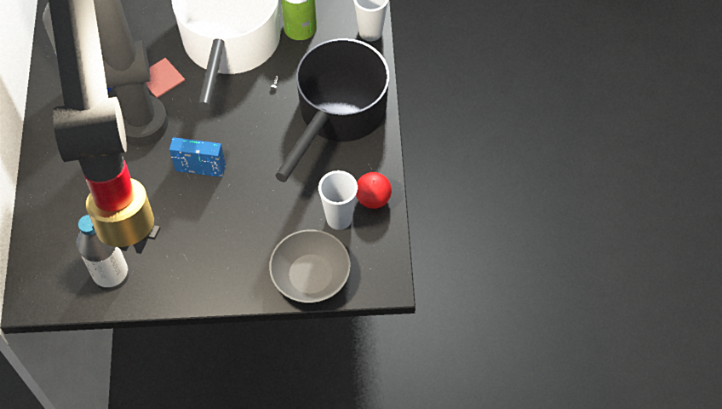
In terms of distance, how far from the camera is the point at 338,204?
1.893m

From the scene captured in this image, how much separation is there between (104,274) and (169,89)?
432 mm

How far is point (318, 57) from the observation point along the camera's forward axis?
2102mm

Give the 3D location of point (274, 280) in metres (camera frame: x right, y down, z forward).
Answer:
(-0.148, 0.130, 1.904)

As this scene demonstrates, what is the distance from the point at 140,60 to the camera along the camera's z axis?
6.244 feet

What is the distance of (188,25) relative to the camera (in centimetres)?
221.3

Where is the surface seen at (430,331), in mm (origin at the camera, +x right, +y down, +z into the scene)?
(176, 321, 2833)

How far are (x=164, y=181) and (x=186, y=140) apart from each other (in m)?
0.098

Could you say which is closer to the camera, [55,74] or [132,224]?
[132,224]

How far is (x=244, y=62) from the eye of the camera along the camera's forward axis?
2137 mm

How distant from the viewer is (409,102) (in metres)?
3.175

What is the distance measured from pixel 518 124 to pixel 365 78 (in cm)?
108.0

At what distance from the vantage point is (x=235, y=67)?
2144 mm

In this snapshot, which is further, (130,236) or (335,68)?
(335,68)

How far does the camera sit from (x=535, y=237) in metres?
2.963

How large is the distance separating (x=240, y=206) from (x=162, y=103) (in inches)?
10.14
